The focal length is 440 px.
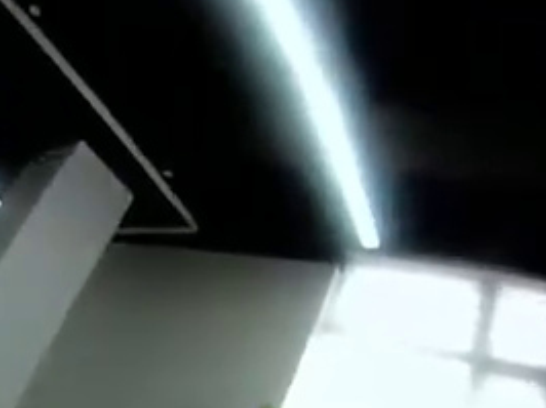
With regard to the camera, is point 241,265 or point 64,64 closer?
point 64,64

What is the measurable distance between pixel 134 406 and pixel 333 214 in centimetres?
202.7

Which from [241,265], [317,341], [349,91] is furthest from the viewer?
[241,265]

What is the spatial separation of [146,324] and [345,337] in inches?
62.38

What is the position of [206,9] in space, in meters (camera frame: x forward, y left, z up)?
(2.184, 0.307, 1.075)

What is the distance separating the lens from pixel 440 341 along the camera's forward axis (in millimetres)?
2590

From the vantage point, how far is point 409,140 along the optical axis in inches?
100.58

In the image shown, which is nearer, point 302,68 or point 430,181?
point 302,68

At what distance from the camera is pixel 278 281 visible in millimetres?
3208

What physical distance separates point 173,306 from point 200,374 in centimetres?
67.4

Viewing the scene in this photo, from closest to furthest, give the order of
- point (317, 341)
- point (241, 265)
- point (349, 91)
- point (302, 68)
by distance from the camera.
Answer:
1. point (302, 68)
2. point (349, 91)
3. point (317, 341)
4. point (241, 265)

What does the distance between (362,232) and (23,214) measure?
2.29m

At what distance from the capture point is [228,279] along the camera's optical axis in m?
3.35

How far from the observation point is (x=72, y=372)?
3.15m

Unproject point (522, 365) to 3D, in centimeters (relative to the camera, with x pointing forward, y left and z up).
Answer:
(228.1, -161.4, -87.9)

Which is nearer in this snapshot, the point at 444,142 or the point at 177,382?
the point at 444,142

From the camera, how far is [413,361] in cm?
255.2

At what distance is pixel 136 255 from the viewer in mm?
3848

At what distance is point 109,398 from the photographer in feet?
9.48

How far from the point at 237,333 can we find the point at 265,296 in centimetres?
35.0

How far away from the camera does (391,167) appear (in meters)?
2.75

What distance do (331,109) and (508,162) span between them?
1.20 m

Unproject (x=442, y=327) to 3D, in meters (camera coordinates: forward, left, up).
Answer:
(2.651, -1.143, -0.742)
